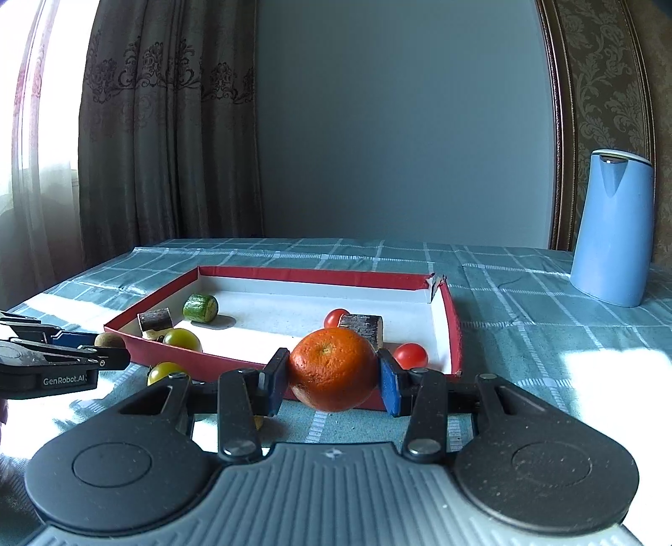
Operator: How much farther off is the surface at (239, 111) than the worktop at (546, 336), in inches?
Robot: 38.6
Operator: How much farther off is the surface at (222, 154) than the surface at (224, 353), in inches?
Robot: 36.9
Operator: How much farther off is the surface at (275, 152) than the surface at (130, 297), in inches?
Robot: 36.6
Operator: How much farther off is the surface at (448, 198) than the surface at (145, 155), in inches?
Robot: 8.6
Operator: Between the worktop at (546, 336) and the surface at (222, 154), what's the distance, in inches?
Robot: 51.7
